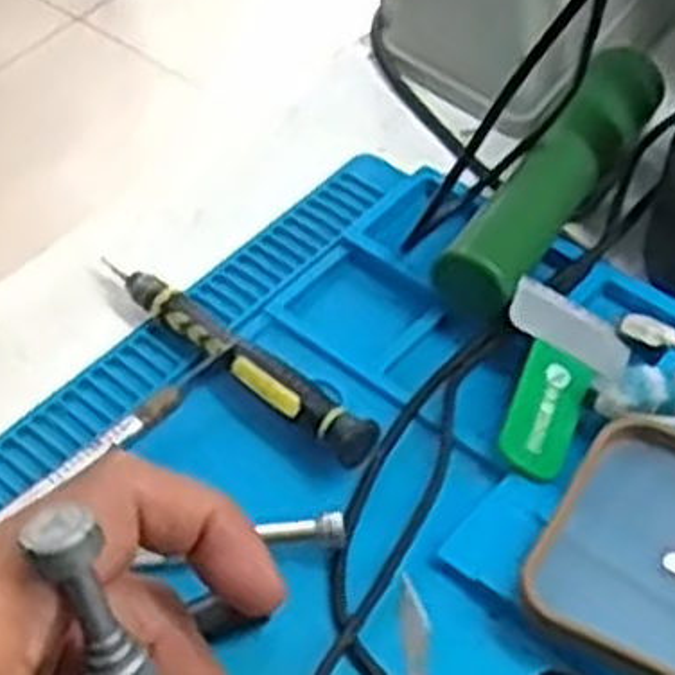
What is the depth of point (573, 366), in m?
0.443
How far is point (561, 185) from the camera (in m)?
0.494
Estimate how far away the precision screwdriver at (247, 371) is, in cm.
45.8
